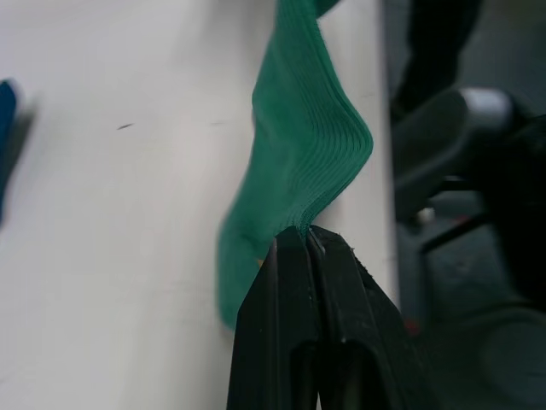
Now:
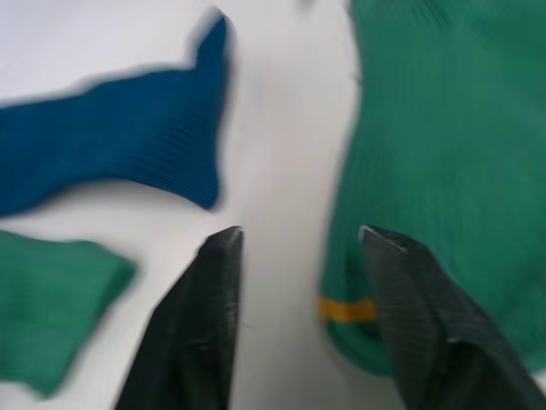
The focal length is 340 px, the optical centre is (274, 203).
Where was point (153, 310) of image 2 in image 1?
on the gripper
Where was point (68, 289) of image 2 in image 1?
out of view
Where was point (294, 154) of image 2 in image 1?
[76, 188]
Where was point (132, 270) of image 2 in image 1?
out of view
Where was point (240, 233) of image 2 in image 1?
on the gripper
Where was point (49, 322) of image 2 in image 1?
out of view
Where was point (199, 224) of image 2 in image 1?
out of view
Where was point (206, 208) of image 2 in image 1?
out of view
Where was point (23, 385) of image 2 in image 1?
out of view
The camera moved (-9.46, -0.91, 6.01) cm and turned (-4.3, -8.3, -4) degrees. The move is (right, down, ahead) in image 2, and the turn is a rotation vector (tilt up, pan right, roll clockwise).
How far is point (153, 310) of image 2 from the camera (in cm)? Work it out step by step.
Same point in image 1: it moves with the camera, so can't triangulate
Estimated depth ≈ 6.5 cm
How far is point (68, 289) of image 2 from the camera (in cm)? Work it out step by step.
Same point in image 1: out of view, so can't triangulate
Estimated depth ≈ 13.1 cm
